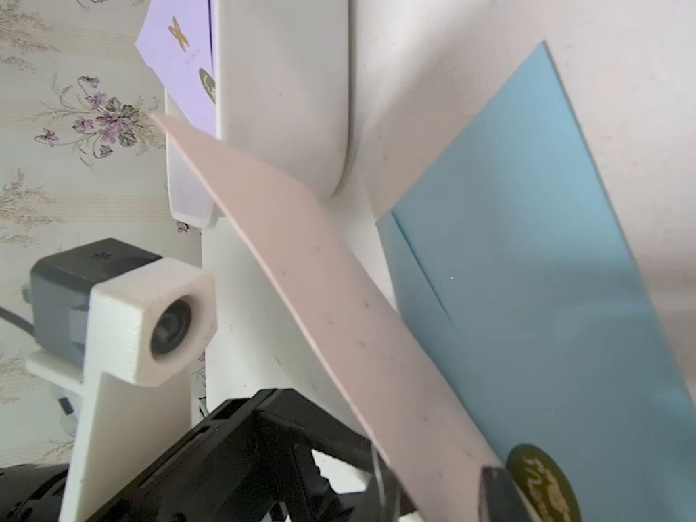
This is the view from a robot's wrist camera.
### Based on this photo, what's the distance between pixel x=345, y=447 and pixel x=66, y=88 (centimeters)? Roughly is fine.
74

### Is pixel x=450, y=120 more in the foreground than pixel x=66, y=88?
Yep

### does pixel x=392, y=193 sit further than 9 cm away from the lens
Yep

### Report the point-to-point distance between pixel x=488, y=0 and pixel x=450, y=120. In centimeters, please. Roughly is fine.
4

